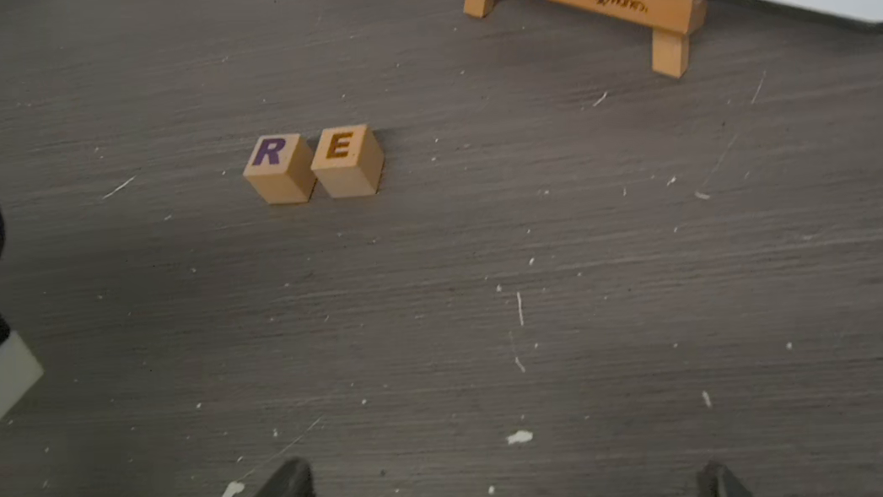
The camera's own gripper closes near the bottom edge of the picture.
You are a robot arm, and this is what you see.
Across and up/down, how far is the little wooden stand at (645, 3) from where the TCP is pointing, in cm?
right 6.3 centimeters, up 2.3 centimeters
How far past the fingertips, in the pointing direction, is the little wooden stand at (645, 3), in cm?
25.2 centimeters
